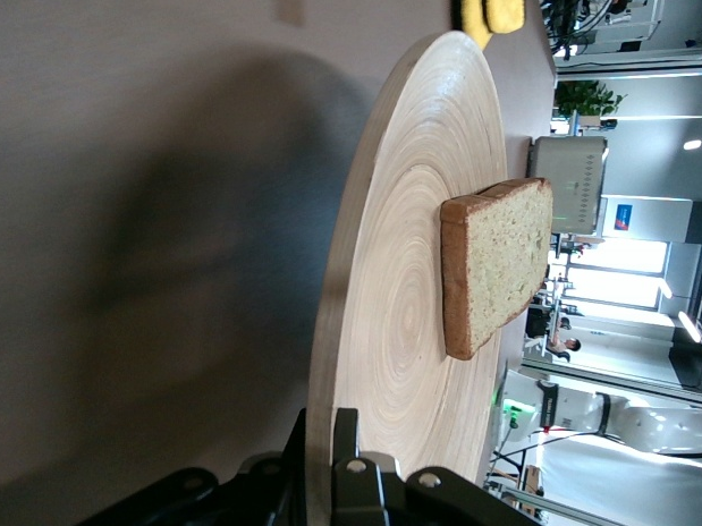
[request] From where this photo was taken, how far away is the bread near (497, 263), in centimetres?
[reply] 30.7 cm
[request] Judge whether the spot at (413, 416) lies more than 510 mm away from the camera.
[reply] No
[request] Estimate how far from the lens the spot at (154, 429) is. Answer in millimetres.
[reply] 156 mm
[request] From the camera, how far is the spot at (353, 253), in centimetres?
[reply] 12.5 cm
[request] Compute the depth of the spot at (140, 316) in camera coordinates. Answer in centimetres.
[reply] 14.5 cm
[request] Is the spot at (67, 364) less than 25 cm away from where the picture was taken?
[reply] Yes
